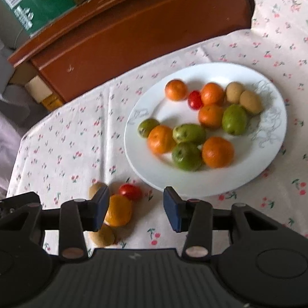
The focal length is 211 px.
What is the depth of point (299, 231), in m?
0.13
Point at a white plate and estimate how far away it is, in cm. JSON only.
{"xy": [275, 132], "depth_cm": 18.2}
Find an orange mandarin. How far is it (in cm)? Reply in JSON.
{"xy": [119, 210], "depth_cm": 20.4}
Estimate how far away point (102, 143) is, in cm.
31.3
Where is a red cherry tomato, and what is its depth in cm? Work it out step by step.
Location: (130, 191)
Opposite edges: (120, 186), (142, 196)
Size in pixels = √((142 − 120)² + (196 − 186)²) = 24 px
Real size ≈ 2.7 cm
Distance = focal length × real size ÷ size in pixels = 211 × 2.7 ÷ 24 = 23.7 cm
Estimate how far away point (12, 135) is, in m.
0.55
